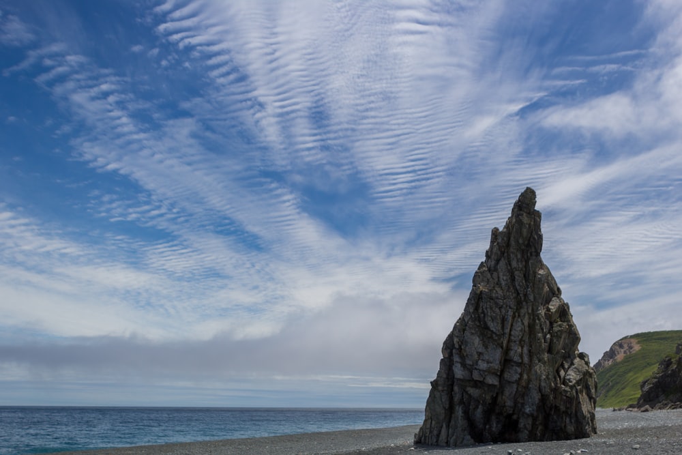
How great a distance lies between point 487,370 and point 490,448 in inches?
345

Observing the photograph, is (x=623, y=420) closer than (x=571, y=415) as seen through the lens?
No

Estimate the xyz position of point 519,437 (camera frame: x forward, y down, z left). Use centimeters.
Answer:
(3916, 1762, -1496)

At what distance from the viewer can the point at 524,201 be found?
151ft

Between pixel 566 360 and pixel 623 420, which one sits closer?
pixel 566 360

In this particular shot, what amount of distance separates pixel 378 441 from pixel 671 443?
38051mm

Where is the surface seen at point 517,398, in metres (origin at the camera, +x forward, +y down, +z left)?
(40.38, 14.81, -15.25)

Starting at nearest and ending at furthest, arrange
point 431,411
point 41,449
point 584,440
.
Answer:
point 584,440 < point 431,411 < point 41,449

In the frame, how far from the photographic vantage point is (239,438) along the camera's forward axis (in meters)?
67.5

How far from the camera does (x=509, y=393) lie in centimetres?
4053

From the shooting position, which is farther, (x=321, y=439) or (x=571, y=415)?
(x=321, y=439)

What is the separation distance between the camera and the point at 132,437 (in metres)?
75.6

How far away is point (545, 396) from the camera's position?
39906 mm

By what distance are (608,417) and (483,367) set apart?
47264 mm

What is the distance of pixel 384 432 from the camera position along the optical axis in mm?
76875

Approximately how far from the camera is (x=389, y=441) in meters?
56.8

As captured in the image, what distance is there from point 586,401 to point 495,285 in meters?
12.6

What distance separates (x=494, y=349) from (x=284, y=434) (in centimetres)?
4791

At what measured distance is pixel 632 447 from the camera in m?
25.9

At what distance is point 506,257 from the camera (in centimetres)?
4488

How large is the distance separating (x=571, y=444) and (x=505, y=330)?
11173 mm

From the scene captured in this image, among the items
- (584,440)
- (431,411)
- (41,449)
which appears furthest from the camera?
(41,449)

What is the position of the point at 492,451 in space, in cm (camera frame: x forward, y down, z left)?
(3098, 1489, -1003)
